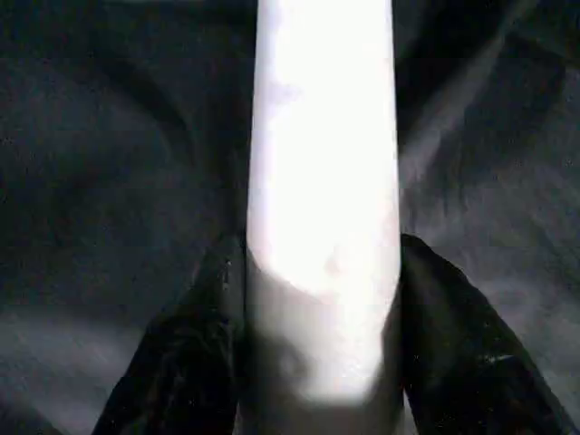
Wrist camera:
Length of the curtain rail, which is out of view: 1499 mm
Operator: I'd like the distance from the camera to the point at (288, 323). No need to be exact.
Robot: 0.08m.
Operator: Which lies at the greater depth: the point at (176, 275) or the point at (298, 410)?
Robot: The point at (176, 275).
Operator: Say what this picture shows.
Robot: A long white object stands out between two dark gripper fingers, against a dark, wrinkled, cloth-like background.
Operator: What distance is the spot near (323, 218) from the camera at? No need to be exact.
Robot: 0.08m.
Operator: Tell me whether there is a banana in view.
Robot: No, there isn't.
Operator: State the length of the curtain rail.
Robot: The curtain rail is 1499 mm long.
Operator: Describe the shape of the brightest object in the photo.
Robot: It is long and straight, like a bar or post.
Operator: I need to know if the point at (320, 156) is closer than 0.1m to the camera.
Robot: Yes.
